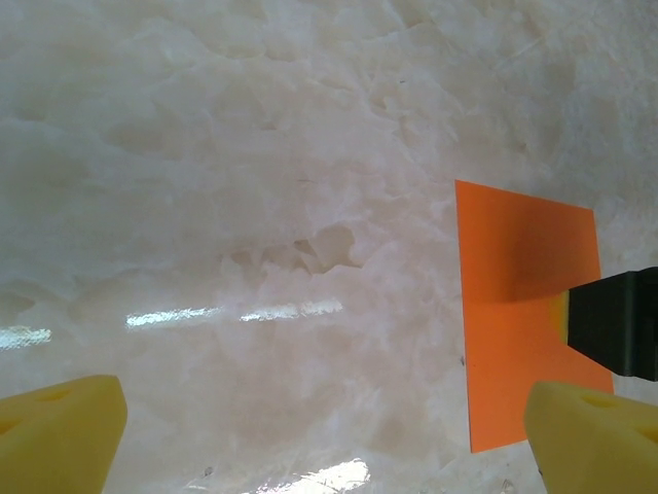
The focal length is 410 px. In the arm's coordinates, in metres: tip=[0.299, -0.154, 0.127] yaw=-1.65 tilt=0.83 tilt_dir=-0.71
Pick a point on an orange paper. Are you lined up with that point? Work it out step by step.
Orange paper: at (528, 249)
Spot straight below the gripper: (192, 360)
Offset right in the image ≈ 0.264 m
Offset up in the image ≈ 0.077 m
Image right, in the arm's axes = (cos(yaw), sin(yaw)) = (cos(-1.65), sin(-1.65)) = (-0.079, -0.997)
Image up, in the arm's axes = (-sin(yaw), cos(yaw)) = (0.997, -0.079)
Move = offset right × image right + offset up × image up = 0.264 × (-0.079, -0.997) + 0.077 × (0.997, -0.079) = (0.056, -0.269) m
New position = tip + move = (0.299, -0.154) + (0.056, -0.269) = (0.355, -0.423) m
Distance to move = √(0.056² + (-0.269)²) = 0.275 m
Lined up (within 0.02 m)? 0.275 ≥ 0.02, so no
